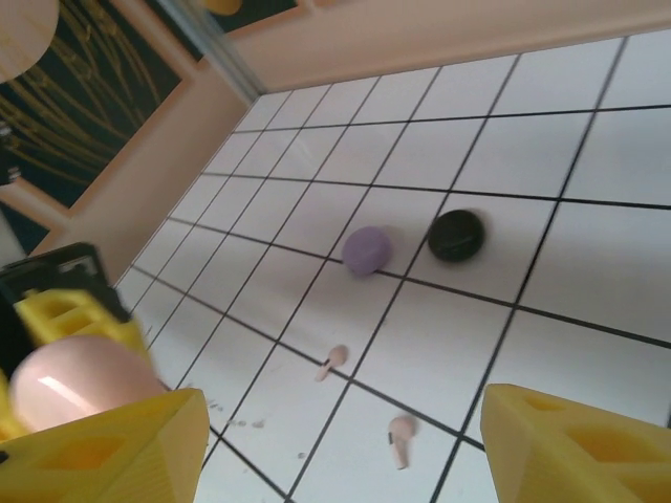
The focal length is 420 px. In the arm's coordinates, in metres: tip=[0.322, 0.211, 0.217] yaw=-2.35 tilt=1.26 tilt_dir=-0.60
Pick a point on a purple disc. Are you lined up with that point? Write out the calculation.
Purple disc: at (367, 252)
Spot straight below the gripper: below the picture
Offset right in the picture ≈ -0.074 m
Offset up in the picture ≈ 0.230 m
Picture right, in the arm's axes = (cos(yaw), sin(yaw)) = (cos(-2.35), sin(-2.35)) = (-0.703, -0.711)
Picture up, in the arm's axes = (-sin(yaw), cos(yaw)) = (0.711, -0.703)
Move = offset right · picture right + offset up · picture up = -0.074 · (-0.703, -0.711) + 0.230 · (0.711, -0.703) = (0.216, -0.109) m
Goal = tip + move = (0.322, 0.211) + (0.216, -0.109) = (0.538, 0.102) m
Length of the move = √(0.216² + (-0.109)²) = 0.242 m
Lined up (within 0.02 m)? 0.242 ≥ 0.02, so no
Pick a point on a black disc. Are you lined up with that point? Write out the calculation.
Black disc: at (457, 235)
Spot straight below the gripper: below the picture
Offset right in the picture ≈ 0.010 m
Offset up in the picture ≈ 0.208 m
Picture right, in the arm's axes = (cos(yaw), sin(yaw)) = (cos(-2.35), sin(-2.35)) = (-0.703, -0.711)
Picture up, in the arm's axes = (-sin(yaw), cos(yaw)) = (0.711, -0.703)
Move = offset right · picture right + offset up · picture up = 0.010 · (-0.703, -0.711) + 0.208 · (0.711, -0.703) = (0.141, -0.153) m
Goal = tip + move = (0.322, 0.211) + (0.141, -0.153) = (0.463, 0.058) m
Length of the move = √(0.141² + (-0.153)²) = 0.208 m
Lined up (within 0.02 m)? 0.208 ≥ 0.02, so no
